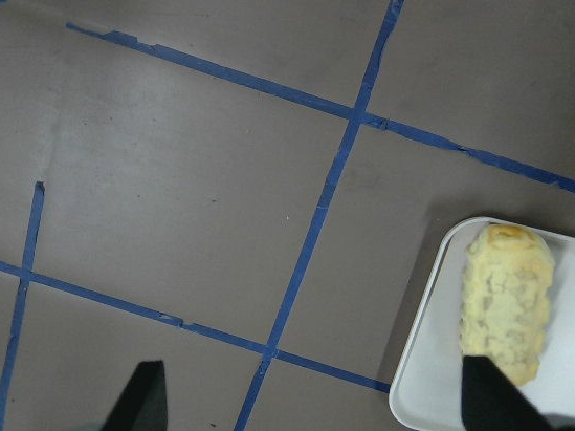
**Question:** how far are the fingertips from the plate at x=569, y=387?
A) 61.5 cm
B) 41.9 cm
C) 28.5 cm
D) 90.3 cm
**Answer:** B) 41.9 cm

**Question:** Is 43 cm more than the distance from the fingertips to the bread?
A) No
B) Yes
**Answer:** B) Yes

